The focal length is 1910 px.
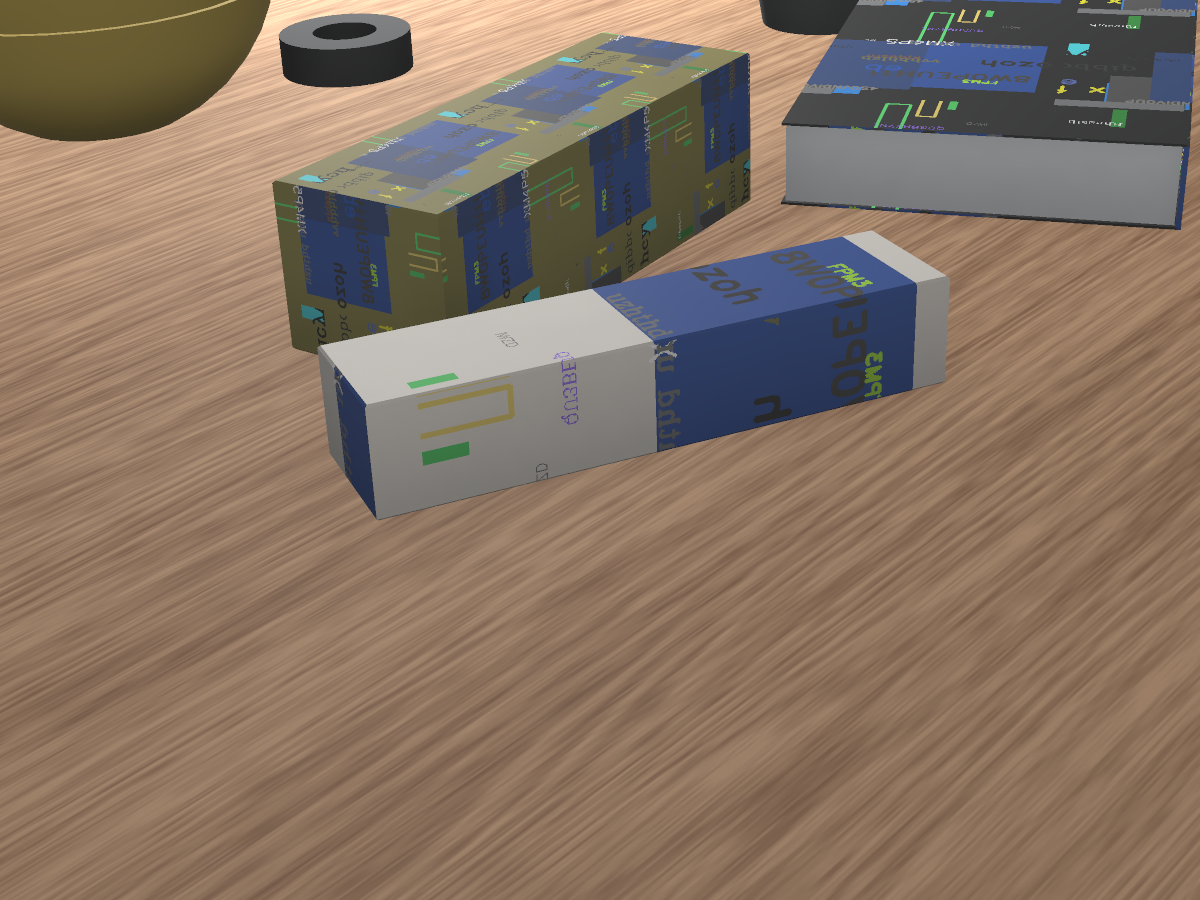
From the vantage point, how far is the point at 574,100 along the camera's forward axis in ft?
2.296

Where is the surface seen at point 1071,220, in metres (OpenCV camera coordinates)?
(0.182, -0.089, 0.740)

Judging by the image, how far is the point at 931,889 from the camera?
406 mm

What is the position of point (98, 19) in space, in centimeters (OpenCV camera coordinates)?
(-25.1, -21.5, 95.7)

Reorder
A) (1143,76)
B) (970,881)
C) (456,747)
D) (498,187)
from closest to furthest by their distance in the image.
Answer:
1. (970,881)
2. (456,747)
3. (498,187)
4. (1143,76)

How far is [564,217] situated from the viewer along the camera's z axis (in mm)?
661

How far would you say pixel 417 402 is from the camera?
0.543m

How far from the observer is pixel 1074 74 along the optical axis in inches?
31.34

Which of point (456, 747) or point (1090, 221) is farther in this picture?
point (1090, 221)

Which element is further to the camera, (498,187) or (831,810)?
(498,187)

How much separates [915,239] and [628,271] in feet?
0.374

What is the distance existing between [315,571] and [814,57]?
1.680 ft

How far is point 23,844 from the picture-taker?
430 millimetres

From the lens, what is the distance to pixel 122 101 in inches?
33.01

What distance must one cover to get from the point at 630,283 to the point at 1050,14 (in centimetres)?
36.6

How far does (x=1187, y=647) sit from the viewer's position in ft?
1.582

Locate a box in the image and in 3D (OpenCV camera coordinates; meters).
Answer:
(518, 189), at (-0.027, -0.086, 0.634)
